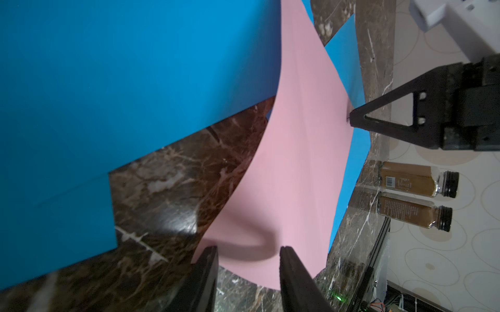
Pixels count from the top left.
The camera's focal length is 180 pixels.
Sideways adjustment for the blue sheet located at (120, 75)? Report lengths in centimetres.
4.7 cm left
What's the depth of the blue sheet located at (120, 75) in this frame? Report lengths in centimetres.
6.4 cm
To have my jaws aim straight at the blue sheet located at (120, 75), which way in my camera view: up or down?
Up
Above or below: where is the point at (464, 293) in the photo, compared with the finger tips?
Below
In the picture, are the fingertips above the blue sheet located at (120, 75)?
No
